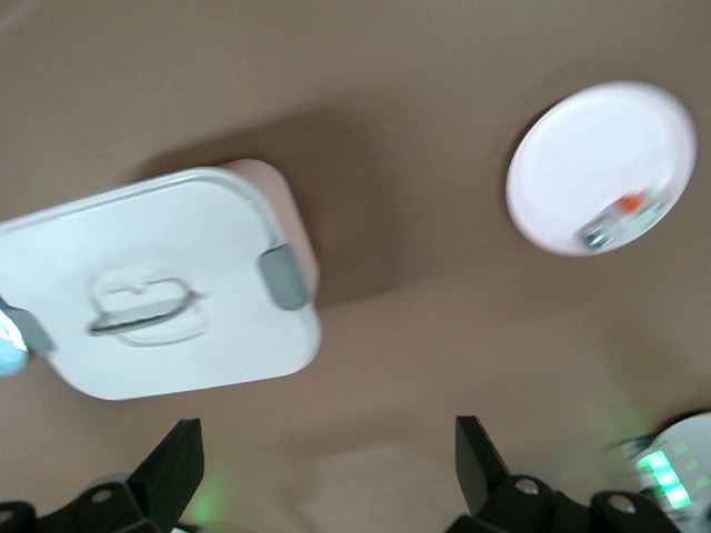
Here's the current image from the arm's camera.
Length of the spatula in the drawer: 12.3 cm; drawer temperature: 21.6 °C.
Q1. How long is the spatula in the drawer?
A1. The spatula in the drawer is 12.3 cm long.

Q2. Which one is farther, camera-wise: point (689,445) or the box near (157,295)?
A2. point (689,445)

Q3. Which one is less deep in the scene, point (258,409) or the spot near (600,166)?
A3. spot near (600,166)

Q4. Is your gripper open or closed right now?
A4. Your gripper is open, with a wide gap between its fingers.

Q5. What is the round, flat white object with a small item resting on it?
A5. It is a plate.

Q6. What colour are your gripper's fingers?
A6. Black.

